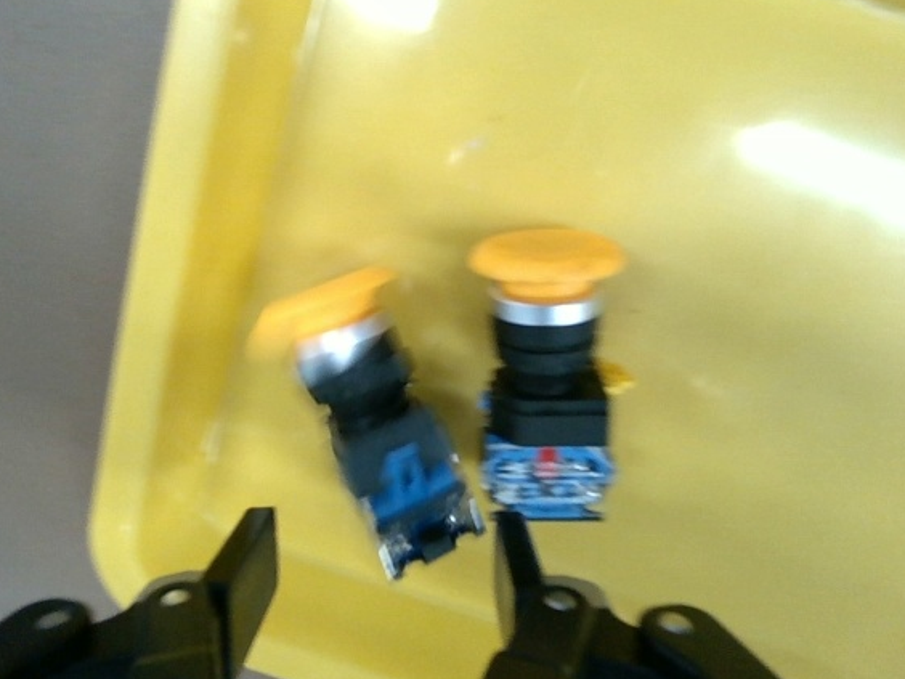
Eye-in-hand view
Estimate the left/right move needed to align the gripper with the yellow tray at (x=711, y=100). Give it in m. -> That's 0.086 m right.
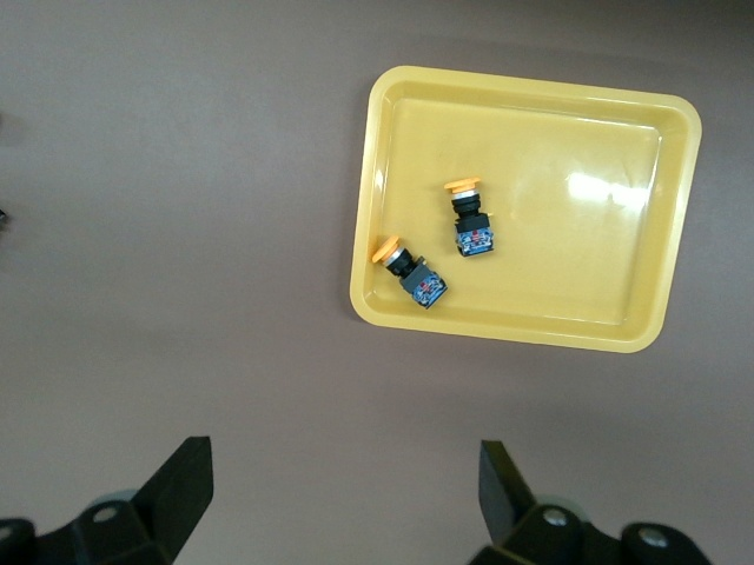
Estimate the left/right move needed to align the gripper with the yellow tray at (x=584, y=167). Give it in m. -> That's 0.232 m right.
